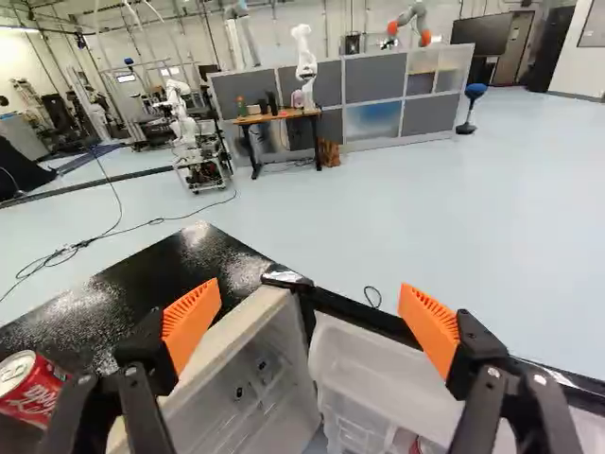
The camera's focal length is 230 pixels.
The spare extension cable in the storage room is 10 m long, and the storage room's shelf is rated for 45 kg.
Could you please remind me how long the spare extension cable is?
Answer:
It is 10 m long.
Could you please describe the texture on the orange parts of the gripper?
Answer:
The orange parts have a ridged texture made of fine parallel lines.
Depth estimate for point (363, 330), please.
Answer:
Around 36.2 centimeters.
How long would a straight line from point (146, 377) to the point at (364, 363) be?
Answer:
Around 39.3 centimeters.
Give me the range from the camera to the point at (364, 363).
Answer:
Around 41.0 centimeters.
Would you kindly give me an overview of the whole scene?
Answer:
This is a large indoor robotics lab with a pale floor, several robot arms and grey partition panels in the background. In the foreground, a gripper with orange fingertips is held above a shiny black surface and an open white compartment with clear bins. A red can is at the left edge, and a dark cable runs across the floor.
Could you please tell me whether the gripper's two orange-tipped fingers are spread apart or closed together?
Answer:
The two fingers are spread apart, with a wide gap between them.
